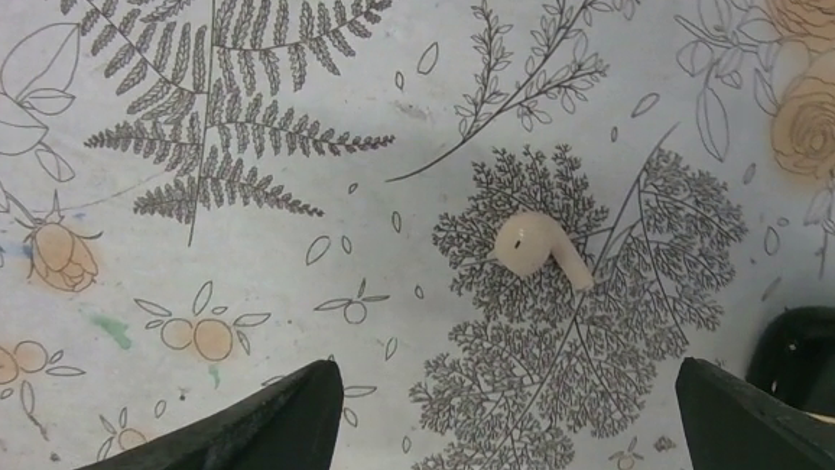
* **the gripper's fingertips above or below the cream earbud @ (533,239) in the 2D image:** below
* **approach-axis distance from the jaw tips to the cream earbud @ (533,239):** 4.3 centimeters
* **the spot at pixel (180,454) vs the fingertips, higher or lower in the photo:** lower
